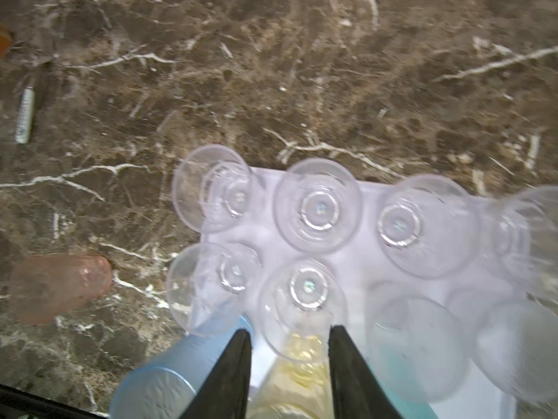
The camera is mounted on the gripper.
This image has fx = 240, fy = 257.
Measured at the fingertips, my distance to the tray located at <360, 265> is 220 mm.
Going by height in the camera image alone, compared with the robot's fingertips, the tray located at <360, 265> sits higher.
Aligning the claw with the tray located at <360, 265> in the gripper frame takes 89 mm to the right and 109 mm down.
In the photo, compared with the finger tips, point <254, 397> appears lower.
